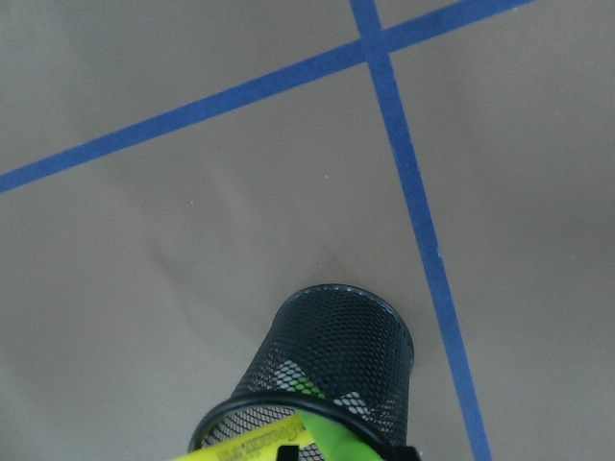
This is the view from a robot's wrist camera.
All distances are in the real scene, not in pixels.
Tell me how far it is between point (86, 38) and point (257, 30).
3.7 inches
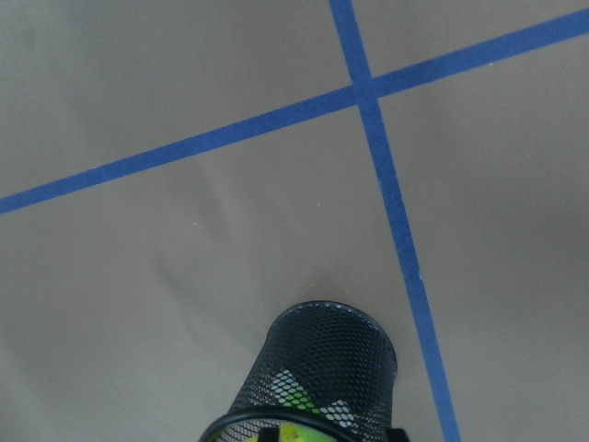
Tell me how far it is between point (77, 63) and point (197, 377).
8.4 inches
